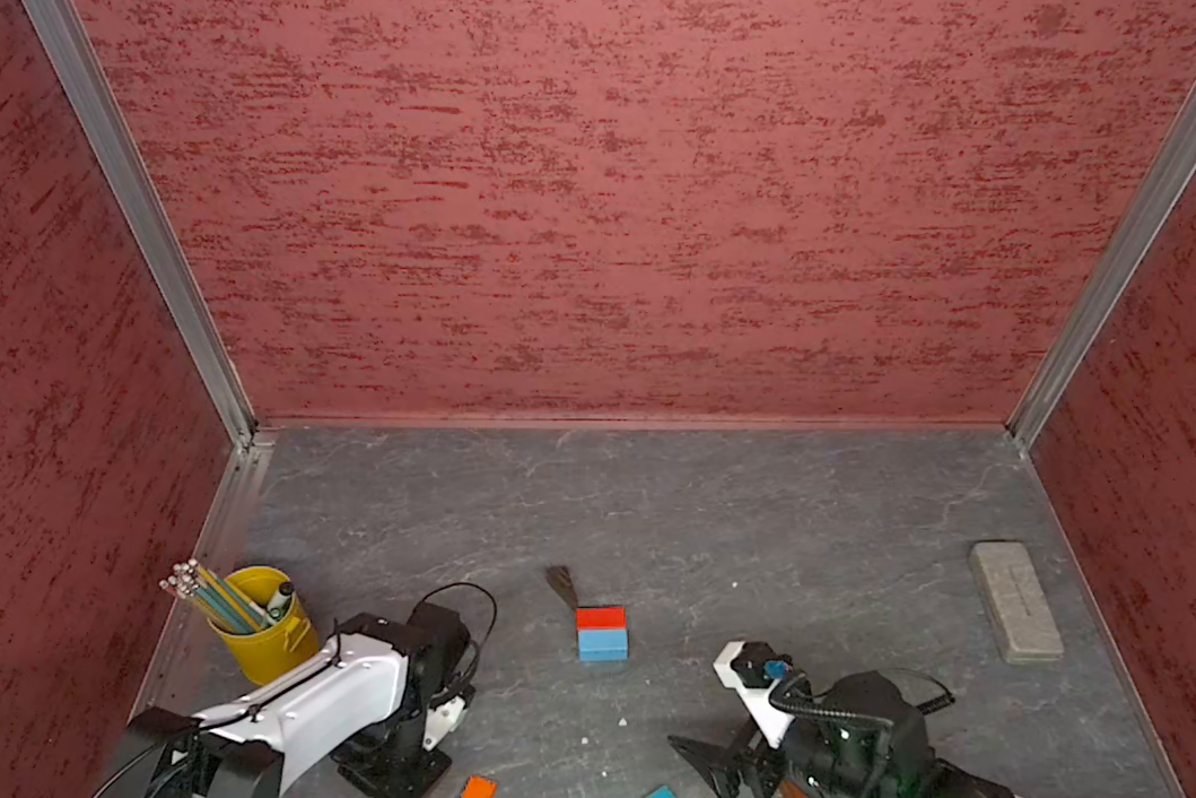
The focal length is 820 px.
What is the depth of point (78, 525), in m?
0.881
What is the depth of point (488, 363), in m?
1.169
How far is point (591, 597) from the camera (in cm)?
104.5
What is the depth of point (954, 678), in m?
0.978
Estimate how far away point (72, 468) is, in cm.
87.3
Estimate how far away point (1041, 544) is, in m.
1.104
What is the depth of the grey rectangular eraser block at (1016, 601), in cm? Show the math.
Physical span ≈ 16.1 cm
Endpoints: (995, 542), (1038, 660)
Span in pixels = √((1038 − 995)² + (660 − 542)²) = 126 px
Distance = focal length × physical span ÷ span in pixels = 820 × 16.1 ÷ 126 = 104.8 cm
